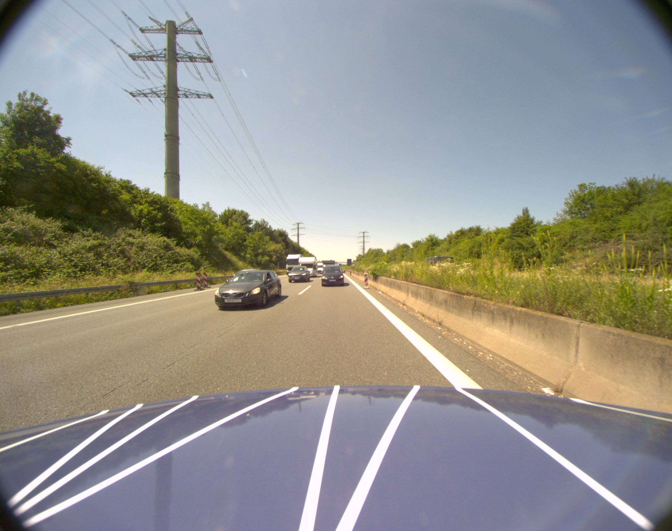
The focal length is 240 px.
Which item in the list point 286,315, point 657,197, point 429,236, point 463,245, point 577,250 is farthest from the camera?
point 429,236

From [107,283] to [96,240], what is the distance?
7.64m

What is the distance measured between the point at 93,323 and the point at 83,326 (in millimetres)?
287

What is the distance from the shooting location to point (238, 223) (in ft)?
182

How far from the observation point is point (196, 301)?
12.4 meters

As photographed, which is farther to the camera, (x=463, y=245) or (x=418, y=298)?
(x=463, y=245)

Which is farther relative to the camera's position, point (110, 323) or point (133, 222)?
point (133, 222)

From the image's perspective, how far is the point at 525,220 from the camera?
36.5 meters

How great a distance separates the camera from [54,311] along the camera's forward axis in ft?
34.3

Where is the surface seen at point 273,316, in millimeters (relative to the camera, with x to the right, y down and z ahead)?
(-2205, 1657, 8165)

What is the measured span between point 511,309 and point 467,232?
5800 cm

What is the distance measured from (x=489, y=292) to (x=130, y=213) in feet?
107

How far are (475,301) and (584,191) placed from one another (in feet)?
156

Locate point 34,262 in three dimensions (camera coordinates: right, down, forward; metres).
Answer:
(-17.42, -0.33, 13.59)

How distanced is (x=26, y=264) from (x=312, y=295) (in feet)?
50.7

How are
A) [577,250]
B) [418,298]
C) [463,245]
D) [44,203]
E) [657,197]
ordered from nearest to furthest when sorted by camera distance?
1. [418,298]
2. [44,203]
3. [657,197]
4. [577,250]
5. [463,245]

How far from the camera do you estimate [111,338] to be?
591 centimetres

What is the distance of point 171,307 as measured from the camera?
1064 cm

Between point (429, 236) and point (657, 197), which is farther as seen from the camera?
point (429, 236)

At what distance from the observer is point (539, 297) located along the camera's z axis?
141 inches

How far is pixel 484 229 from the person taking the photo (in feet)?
155

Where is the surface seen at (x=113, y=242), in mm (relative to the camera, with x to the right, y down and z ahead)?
(-19052, -2209, 20083)

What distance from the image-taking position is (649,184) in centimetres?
2349
